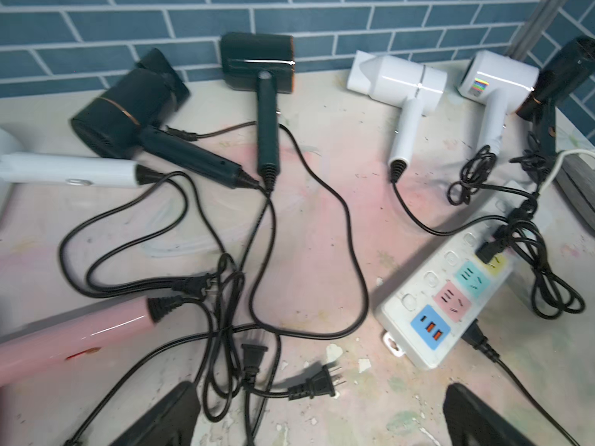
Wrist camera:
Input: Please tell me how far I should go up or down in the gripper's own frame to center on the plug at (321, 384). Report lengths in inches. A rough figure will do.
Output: down: 6 inches
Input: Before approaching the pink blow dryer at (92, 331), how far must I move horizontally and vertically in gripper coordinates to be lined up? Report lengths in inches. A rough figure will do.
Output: left: 8 inches / down: 3 inches
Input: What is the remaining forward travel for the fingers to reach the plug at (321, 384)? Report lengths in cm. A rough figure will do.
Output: ~10 centimeters
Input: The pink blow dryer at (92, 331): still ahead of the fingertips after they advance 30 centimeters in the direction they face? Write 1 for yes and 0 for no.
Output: 0
